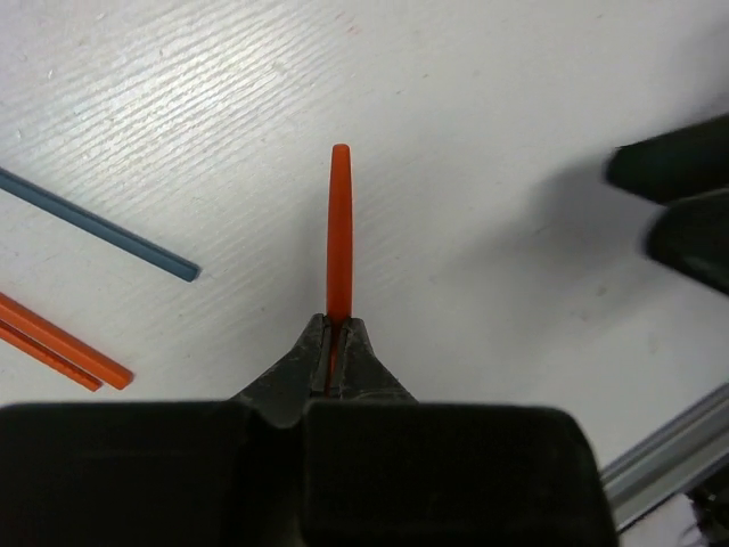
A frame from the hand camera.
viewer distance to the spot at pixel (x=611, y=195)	23 cm
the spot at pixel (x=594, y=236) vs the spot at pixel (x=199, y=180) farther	The spot at pixel (x=594, y=236)
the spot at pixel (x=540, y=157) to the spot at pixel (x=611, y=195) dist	5 cm
